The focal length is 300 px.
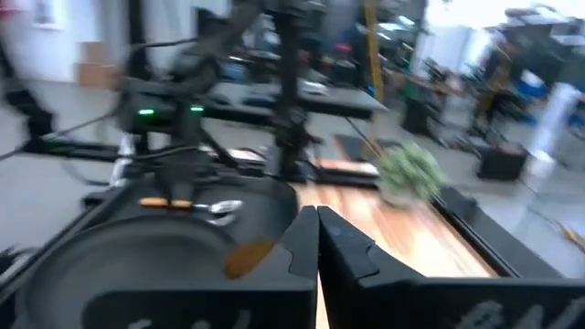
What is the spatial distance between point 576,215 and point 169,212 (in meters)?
3.908

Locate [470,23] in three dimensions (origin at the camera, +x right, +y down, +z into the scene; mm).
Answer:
(2929, -2333, 4771)

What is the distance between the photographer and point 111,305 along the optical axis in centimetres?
3.6

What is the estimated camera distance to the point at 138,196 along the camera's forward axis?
23.68 inches

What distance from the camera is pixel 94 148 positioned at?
0.753 meters

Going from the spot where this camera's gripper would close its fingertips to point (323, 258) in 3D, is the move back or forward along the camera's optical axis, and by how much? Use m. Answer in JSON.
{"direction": "back", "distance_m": 0.021}

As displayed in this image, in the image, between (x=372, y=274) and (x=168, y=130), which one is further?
(x=168, y=130)

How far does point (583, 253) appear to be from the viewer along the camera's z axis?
2283 millimetres

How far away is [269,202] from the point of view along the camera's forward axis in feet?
2.130

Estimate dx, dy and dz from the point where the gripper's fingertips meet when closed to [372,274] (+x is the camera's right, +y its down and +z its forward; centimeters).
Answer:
(0.6, 0.3, -4.9)

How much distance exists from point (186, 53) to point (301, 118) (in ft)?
1.052

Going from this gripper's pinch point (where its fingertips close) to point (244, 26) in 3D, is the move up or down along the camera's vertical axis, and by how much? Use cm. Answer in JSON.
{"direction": "up", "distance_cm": 25.7}

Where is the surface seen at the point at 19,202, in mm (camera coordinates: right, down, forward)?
(-1904, 249, 2076)

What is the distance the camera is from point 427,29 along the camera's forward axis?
4.914 metres

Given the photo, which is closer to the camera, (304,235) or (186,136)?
(304,235)

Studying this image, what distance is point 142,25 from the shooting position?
24.09 inches

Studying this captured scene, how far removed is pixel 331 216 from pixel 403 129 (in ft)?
17.709

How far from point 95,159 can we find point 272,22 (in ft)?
1.787

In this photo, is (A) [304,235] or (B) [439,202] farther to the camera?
(B) [439,202]

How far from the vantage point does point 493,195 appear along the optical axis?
3120 millimetres

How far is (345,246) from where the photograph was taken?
0.244 ft

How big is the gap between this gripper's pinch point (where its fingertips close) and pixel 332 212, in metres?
0.011

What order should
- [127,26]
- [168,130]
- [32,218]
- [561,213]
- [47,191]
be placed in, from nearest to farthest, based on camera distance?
1. [168,130]
2. [127,26]
3. [32,218]
4. [47,191]
5. [561,213]

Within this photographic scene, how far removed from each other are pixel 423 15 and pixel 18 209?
571.0 centimetres

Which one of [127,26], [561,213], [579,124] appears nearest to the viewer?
[127,26]

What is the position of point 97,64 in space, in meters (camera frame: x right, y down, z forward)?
(-3.194, -1.705, 4.889)

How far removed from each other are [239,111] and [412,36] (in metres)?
4.871
